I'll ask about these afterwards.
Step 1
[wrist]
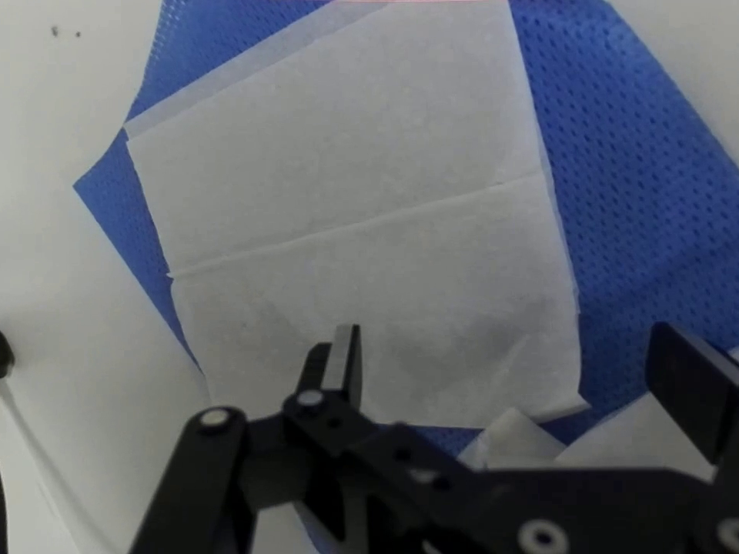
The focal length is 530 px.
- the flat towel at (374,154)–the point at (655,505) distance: 5.6 inches
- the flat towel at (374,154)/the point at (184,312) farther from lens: the point at (184,312)
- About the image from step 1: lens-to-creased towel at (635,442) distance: 6.4 inches
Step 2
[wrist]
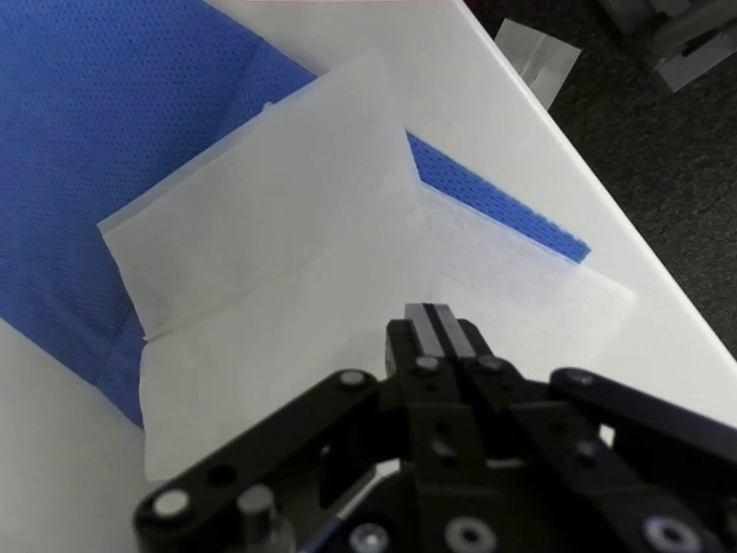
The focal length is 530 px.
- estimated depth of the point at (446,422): 3.9 inches
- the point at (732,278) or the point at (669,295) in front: the point at (669,295)
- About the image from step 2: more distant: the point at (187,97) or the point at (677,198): the point at (677,198)
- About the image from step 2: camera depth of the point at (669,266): 43.2 inches
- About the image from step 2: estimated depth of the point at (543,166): 9.8 inches
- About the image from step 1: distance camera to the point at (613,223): 6.2 inches
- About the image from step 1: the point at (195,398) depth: 11.9 inches
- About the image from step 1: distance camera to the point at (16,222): 13.6 inches
